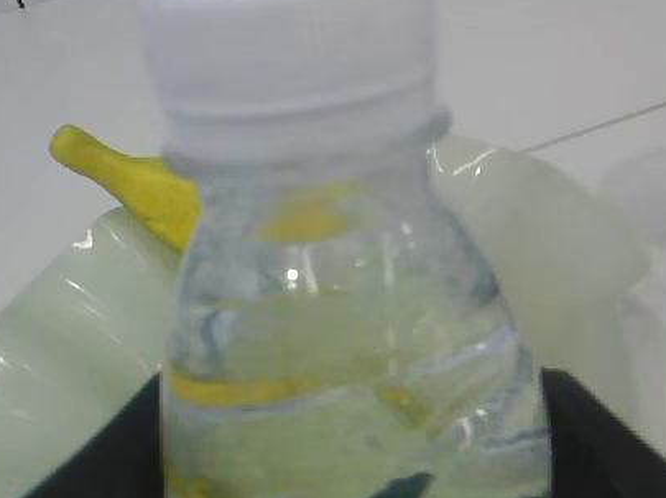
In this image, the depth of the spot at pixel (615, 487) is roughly 8.6 centimeters.
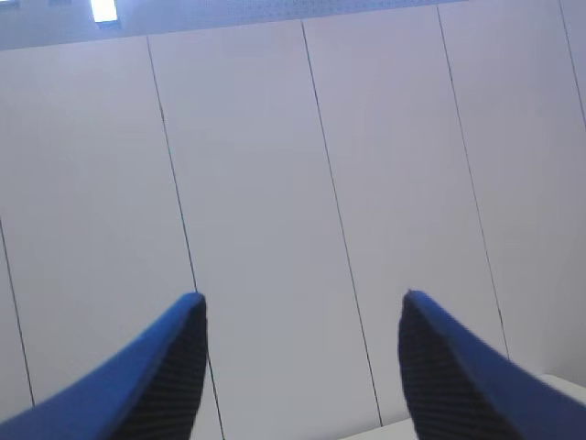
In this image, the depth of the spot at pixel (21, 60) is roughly 101.9 centimeters.
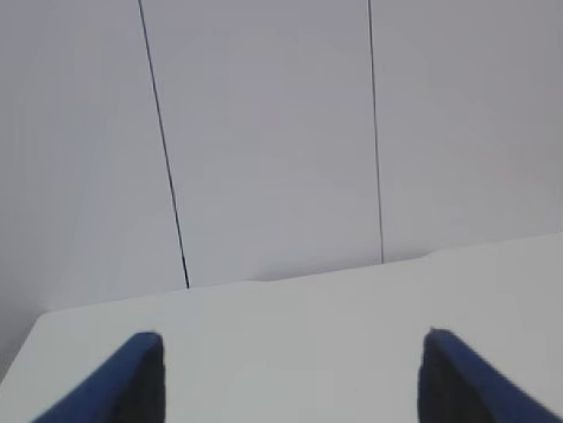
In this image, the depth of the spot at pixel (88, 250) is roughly 108.7 centimeters.
